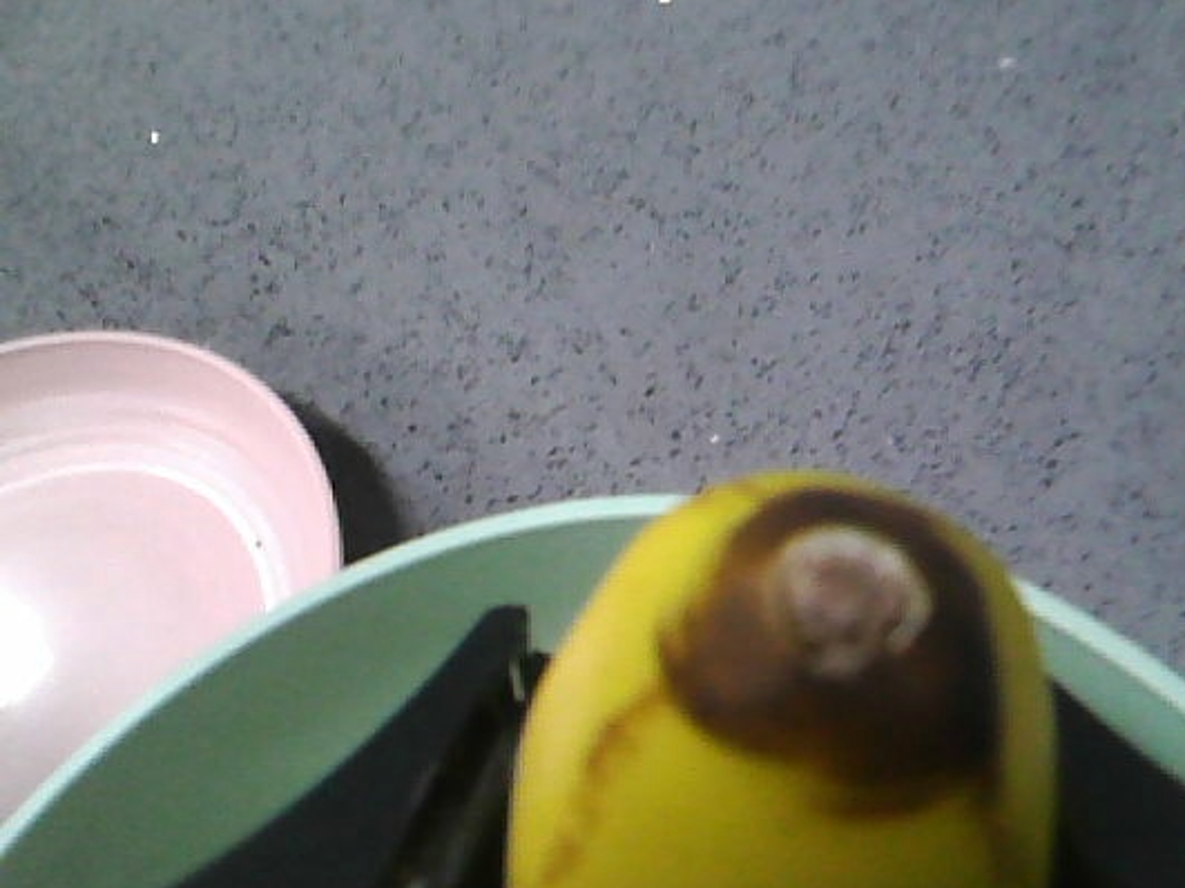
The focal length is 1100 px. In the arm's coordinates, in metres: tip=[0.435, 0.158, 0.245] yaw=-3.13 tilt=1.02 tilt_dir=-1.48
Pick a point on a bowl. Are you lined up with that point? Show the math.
Bowl: pixel (251, 726)
Where the gripper would land if it went straight down: (735, 684)
Gap right in the picture ≈ -0.078 m
Gap up in the picture ≈ 0.016 m, ignoring height (the point only appears below the landing spot because of the viewpoint)
Picture right, in the arm's axes = (cos(yaw), sin(yaw)) = (cos(-3.13), sin(-3.13)) = (-1.000, -0.012)
Picture up, in the arm's axes = (-sin(yaw), cos(yaw)) = (0.012, -1.000)
Move = gap right · picture right + gap up · picture up = -0.078 · (-1.000, -0.012) + 0.016 · (0.012, -1.000) = (0.078, -0.015) m
New position = tip + move = (0.435, 0.158) + (0.078, -0.015) = (0.513, 0.143) m
Distance to move = √(0.078² + (-0.015)²) = 0.079 m
Lined up (within 0.02 m)? 0.079 ≥ 0.02, so no
